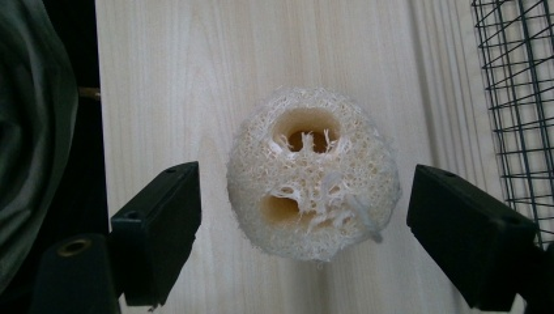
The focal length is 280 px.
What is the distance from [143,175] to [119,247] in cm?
13.0

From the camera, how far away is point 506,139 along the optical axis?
16.7 centimetres

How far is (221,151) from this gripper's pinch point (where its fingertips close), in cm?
8.3

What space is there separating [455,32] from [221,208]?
183 millimetres

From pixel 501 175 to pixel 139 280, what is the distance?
0.194m

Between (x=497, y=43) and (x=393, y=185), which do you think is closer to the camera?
(x=393, y=185)

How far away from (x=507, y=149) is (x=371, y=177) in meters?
0.134

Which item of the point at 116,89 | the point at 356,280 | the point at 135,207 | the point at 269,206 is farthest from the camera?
the point at 116,89

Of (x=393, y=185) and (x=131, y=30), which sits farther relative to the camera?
(x=131, y=30)

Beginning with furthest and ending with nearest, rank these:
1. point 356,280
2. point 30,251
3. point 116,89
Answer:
point 30,251 > point 116,89 > point 356,280

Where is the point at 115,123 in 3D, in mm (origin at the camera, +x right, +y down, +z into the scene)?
(-107, -23, 188)

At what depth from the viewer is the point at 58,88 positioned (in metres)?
0.277

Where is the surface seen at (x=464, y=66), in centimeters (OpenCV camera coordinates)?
(11.6, -5.6, 17.3)

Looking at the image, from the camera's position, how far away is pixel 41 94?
263 mm

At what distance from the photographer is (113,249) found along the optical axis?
6.5 cm

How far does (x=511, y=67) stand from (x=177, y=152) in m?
0.213

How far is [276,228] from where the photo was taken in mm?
93

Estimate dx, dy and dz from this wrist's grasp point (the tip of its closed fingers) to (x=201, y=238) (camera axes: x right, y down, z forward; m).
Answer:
(-0.055, 0.043, 0.066)

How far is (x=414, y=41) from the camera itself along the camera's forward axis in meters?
0.177

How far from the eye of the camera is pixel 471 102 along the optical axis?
0.171 m

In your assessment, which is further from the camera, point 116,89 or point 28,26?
point 28,26

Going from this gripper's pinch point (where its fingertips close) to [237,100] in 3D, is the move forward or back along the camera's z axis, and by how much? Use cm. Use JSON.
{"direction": "forward", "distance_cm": 7.1}

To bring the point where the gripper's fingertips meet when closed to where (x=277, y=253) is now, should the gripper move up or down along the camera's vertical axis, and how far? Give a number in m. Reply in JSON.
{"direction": "down", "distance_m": 0.023}

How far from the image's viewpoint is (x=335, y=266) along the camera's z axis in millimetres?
170

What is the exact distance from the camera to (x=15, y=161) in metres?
0.243

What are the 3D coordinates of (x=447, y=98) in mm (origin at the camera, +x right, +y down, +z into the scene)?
(105, -36, 172)

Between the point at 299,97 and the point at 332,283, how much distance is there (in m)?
0.121
